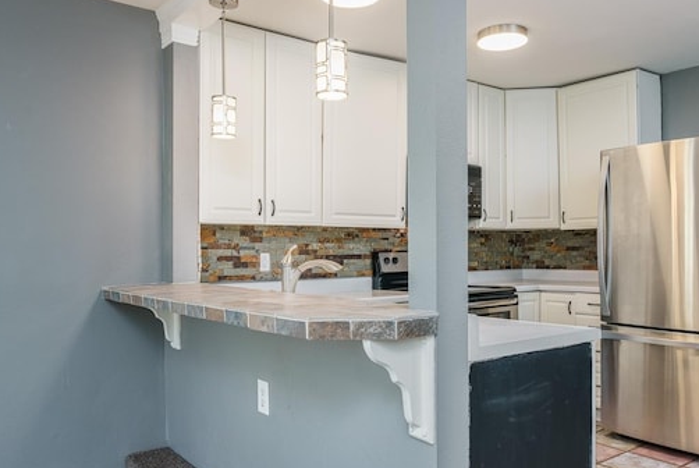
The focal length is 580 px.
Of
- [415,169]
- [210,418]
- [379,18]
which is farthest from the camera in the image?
[379,18]

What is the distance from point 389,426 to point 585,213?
3.16 metres

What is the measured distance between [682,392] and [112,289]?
2.95m

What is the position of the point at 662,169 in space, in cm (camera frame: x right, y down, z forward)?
(174, -36, 315)

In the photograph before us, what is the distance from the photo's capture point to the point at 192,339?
8.20 ft

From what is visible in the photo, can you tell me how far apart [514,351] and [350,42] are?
2.33 metres

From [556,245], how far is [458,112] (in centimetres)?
368

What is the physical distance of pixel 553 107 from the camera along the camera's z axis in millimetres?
4290

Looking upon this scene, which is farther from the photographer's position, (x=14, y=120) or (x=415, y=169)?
(x=14, y=120)

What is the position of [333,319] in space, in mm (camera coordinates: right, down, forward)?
(-34, 184, 1236)

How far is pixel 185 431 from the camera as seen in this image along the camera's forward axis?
2.56 m

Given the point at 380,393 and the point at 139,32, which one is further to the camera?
the point at 139,32

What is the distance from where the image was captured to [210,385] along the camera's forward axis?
2360mm

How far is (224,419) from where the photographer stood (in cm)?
225

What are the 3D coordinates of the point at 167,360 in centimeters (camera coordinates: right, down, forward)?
(-85, 59, 273)

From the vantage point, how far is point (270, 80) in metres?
3.13

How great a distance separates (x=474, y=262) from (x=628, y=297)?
146cm

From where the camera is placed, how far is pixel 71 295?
8.26ft

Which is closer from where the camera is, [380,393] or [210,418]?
[380,393]

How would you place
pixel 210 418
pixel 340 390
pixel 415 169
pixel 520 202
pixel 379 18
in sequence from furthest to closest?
pixel 520 202
pixel 379 18
pixel 210 418
pixel 340 390
pixel 415 169

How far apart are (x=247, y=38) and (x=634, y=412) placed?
9.85ft

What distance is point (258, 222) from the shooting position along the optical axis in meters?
3.08

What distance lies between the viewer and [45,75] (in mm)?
2486
